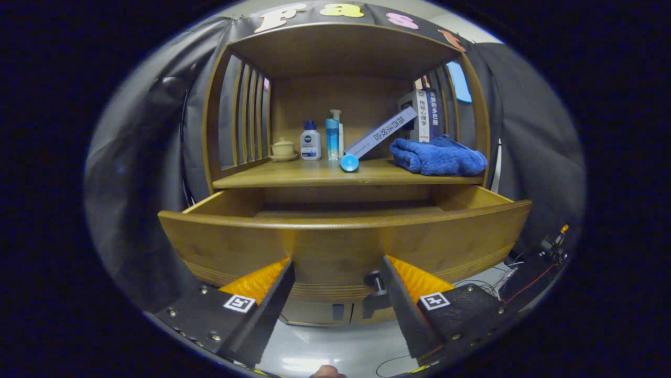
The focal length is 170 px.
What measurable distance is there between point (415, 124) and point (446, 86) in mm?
178

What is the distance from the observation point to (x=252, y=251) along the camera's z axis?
0.450 feet

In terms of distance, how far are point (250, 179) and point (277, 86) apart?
1.615 feet

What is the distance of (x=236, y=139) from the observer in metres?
0.329

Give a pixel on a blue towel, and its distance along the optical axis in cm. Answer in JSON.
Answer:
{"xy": [437, 156], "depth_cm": 25.3}

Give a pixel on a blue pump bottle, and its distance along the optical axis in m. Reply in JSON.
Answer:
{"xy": [332, 137], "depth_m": 0.501}

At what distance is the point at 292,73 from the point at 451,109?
533 millimetres

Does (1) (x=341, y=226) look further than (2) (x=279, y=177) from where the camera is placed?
No

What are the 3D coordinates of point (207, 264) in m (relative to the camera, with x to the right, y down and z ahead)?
(-0.162, 0.095, 0.146)

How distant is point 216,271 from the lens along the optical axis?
14.9cm

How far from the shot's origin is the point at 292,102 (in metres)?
0.516

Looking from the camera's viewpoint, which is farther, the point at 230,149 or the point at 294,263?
the point at 230,149

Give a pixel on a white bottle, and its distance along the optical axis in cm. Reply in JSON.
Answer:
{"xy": [310, 140], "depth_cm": 48.7}

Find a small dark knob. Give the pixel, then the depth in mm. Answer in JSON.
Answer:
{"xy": [374, 279], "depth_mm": 141}

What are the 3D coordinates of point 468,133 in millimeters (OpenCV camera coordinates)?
(616, -344, 591)

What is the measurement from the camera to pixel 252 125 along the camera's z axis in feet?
1.334

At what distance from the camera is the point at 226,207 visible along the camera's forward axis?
261mm

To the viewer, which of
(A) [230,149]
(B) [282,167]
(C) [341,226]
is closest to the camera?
(C) [341,226]

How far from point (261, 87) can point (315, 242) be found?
57.5 centimetres

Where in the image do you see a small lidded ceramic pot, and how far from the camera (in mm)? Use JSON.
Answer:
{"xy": [283, 148], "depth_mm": 481}

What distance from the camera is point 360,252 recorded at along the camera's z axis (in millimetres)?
138

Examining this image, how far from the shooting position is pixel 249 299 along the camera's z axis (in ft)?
0.217

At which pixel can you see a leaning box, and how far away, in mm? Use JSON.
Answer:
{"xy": [381, 132], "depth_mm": 411}
